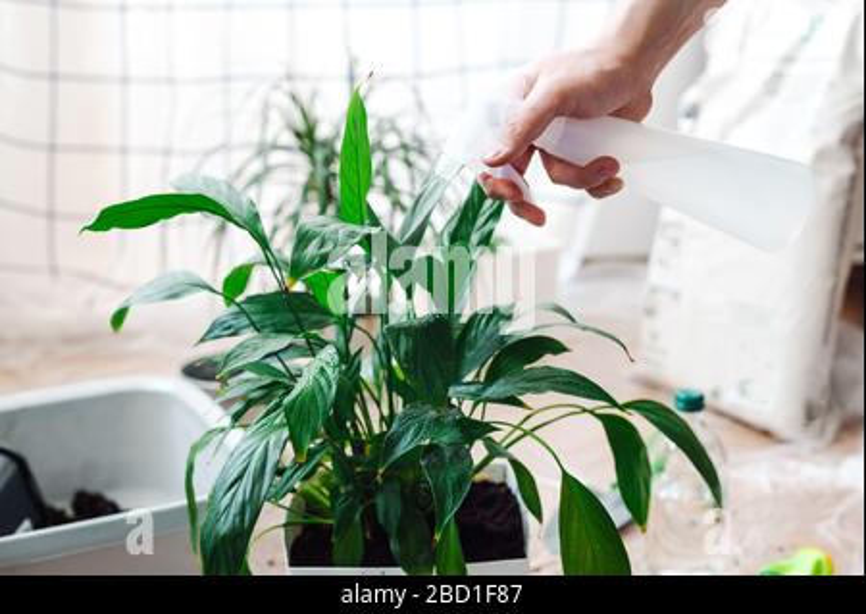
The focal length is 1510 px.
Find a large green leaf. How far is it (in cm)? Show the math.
Position in the image: (181, 206)
Edge pixels: (83, 228), (253, 204)
Span in the image = √((253 - 83)² + (228 - 204)²) = 172 px
Physical span ≈ 11.3 cm
Distance from the camera = focal length · physical span / span in the image = 1510 · 11.3 / 172 = 99.2 cm
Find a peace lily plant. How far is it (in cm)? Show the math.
Position in the image: (385, 382)
Edge pixels: (97, 220), (645, 520)
Span in the image = √((645 - 97)² + (520 - 220)²) = 625 px
Physical span ≈ 43.0 cm
Distance from the camera = focal length · physical span / span in the image = 1510 · 43.0 / 625 = 103.9 cm
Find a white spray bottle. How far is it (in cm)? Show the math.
Position in the image: (659, 170)
Edge pixels: (458, 127), (809, 204)
Span in the image = √((809 - 458)² + (204 - 127)²) = 359 px
Physical span ≈ 24.7 cm
Distance from the camera = focal length · physical span / span in the image = 1510 · 24.7 / 359 = 103.9 cm
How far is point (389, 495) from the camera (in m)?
1.040
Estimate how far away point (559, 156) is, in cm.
109.6
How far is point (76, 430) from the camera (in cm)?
137.5
